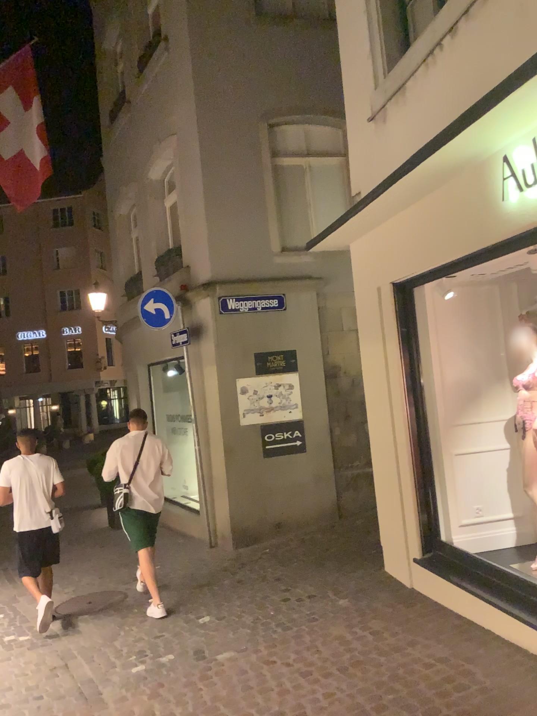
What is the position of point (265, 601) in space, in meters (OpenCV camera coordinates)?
(-0.01, 2.10, 4.99)

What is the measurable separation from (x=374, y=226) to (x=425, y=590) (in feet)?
9.33

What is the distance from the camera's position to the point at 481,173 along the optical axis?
137 inches

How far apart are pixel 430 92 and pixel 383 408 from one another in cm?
244

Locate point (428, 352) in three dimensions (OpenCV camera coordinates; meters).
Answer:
(1.32, 0.02, 4.89)

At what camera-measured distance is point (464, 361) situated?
191 inches

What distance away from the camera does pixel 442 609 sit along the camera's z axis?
4.29m

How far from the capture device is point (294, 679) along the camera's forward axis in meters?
3.61

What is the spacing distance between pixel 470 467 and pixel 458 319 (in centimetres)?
121

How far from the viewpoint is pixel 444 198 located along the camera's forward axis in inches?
153

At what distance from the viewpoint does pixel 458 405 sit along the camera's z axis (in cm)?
486

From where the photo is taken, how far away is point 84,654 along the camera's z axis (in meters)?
4.38

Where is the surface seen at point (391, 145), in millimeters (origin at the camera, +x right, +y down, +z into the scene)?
(974, -1604, 4664)

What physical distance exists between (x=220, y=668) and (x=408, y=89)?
4.25 meters

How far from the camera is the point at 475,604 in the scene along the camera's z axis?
3977 mm

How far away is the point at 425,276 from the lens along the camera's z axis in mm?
4227

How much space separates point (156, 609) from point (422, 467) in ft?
8.27
